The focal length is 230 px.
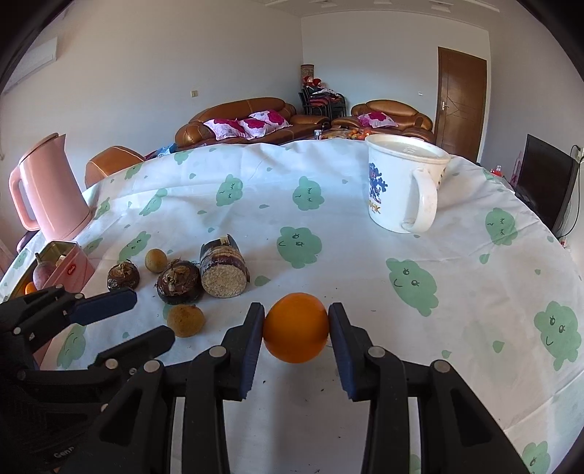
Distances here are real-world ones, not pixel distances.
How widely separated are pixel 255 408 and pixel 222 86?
3403 mm

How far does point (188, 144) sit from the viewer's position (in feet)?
6.73

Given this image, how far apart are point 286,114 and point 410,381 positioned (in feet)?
12.03

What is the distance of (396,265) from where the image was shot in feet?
0.65

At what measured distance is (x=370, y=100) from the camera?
3146 mm

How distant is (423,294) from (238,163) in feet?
1.04

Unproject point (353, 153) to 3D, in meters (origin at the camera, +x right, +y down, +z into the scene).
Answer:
(0.090, -0.149, 0.312)

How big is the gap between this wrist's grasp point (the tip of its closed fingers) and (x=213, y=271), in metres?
0.07

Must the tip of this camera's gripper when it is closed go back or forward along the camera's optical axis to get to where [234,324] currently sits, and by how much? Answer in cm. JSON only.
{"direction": "forward", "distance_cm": 3.0}

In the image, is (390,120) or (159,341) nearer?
(159,341)

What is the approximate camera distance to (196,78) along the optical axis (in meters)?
2.02

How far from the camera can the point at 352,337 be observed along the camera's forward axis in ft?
0.28

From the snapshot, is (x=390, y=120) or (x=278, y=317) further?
(x=390, y=120)

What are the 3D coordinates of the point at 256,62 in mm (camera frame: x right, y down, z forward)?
(-597, -2978, 2554)

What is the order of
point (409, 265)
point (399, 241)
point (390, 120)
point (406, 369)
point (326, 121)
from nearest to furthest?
point (406, 369), point (409, 265), point (399, 241), point (390, 120), point (326, 121)

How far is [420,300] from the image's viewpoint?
0.16 meters

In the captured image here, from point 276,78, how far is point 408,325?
417.1cm

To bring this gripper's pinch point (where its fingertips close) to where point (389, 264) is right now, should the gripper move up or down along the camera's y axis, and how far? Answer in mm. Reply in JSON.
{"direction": "up", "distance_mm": 24}

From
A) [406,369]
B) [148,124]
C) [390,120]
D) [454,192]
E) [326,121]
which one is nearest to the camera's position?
[406,369]

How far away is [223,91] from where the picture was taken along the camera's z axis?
2411mm

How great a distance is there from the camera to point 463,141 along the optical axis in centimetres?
266.4

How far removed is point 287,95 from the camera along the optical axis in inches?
131.38

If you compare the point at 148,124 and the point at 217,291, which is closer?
the point at 217,291

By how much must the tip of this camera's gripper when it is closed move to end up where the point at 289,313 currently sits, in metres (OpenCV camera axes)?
(-0.004, -0.005, -0.020)

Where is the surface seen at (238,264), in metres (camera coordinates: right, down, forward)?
(-0.044, 0.010, 0.170)

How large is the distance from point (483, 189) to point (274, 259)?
0.31 m

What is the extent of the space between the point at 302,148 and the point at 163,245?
9.75 inches
